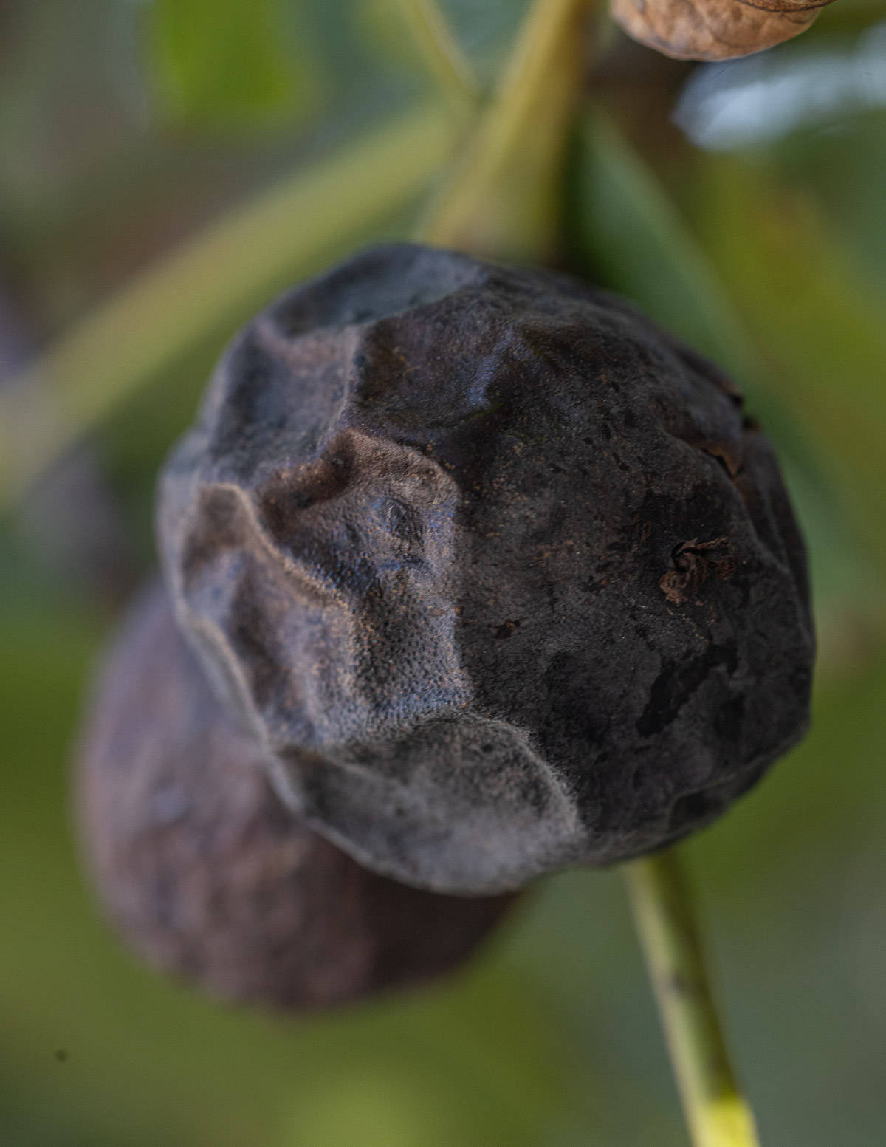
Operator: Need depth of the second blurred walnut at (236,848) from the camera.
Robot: about 5.2 inches
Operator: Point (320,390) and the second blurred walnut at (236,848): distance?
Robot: about 1.6 inches
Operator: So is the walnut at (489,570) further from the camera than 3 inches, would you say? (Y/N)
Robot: Y
